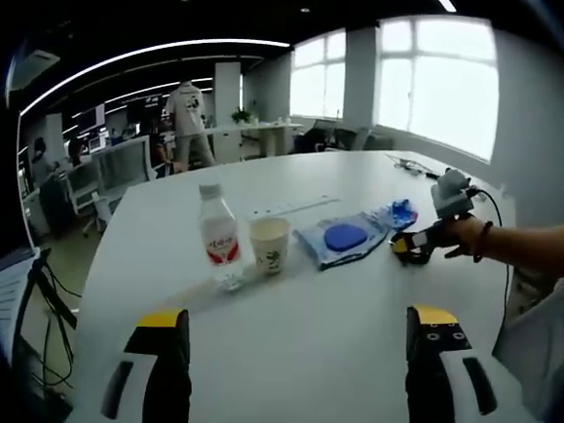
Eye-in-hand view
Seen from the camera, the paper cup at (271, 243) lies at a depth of 311 millimeters.
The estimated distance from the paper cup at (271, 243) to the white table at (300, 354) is 167 millimeters.
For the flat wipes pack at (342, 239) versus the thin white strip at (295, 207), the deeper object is the thin white strip.
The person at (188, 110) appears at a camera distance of 2101 millimeters.
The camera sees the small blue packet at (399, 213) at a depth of 514 millimeters.
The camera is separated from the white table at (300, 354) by 216 millimeters.
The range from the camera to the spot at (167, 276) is 334 millimeters.
